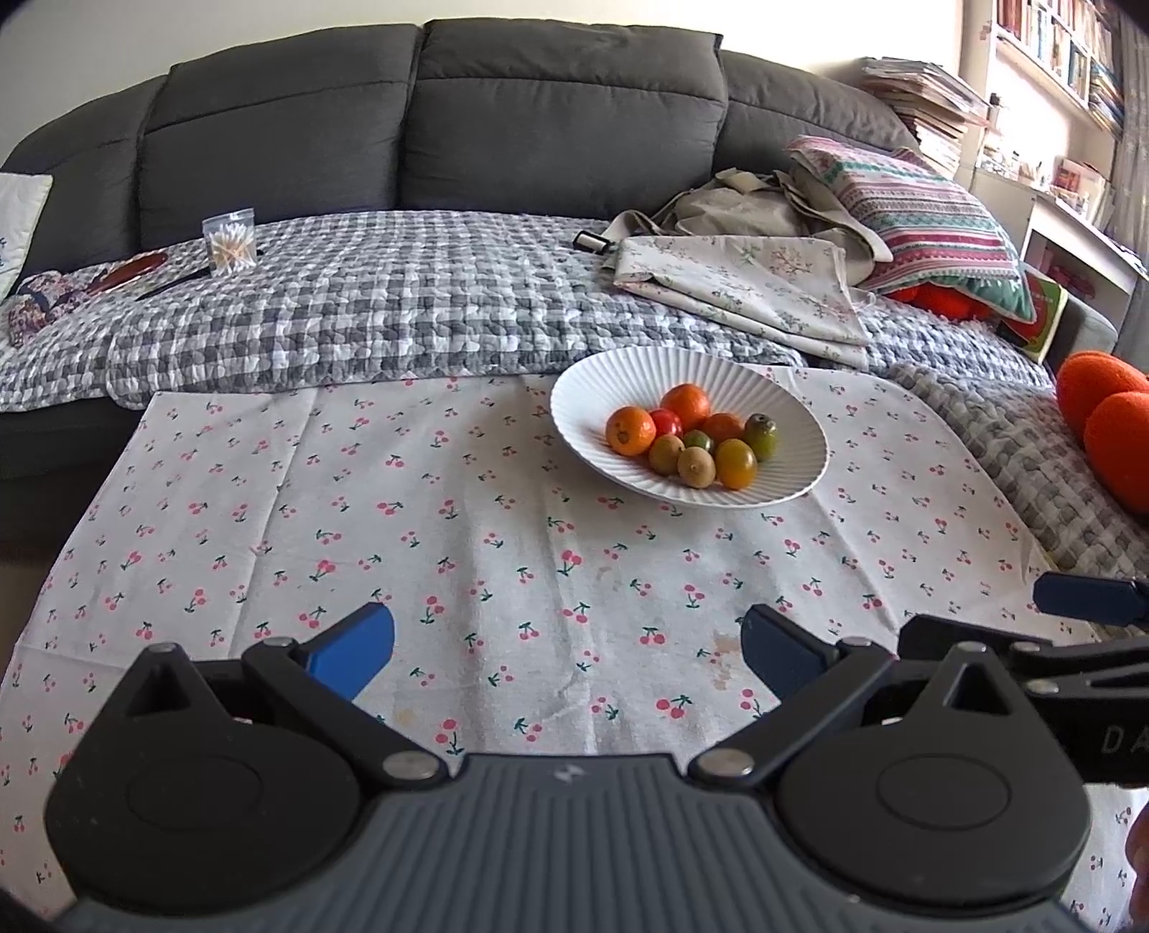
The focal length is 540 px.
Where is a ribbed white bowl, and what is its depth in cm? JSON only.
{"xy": [595, 391], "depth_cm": 43.0}
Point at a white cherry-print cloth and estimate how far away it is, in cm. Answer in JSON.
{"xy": [446, 517], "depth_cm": 34.7}
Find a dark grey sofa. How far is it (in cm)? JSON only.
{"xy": [561, 121], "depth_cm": 78.9}
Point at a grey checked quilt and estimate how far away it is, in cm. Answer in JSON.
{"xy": [403, 302], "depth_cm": 47.9}
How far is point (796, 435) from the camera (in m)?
0.398
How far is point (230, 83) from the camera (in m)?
0.680
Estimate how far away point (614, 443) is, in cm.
37.4
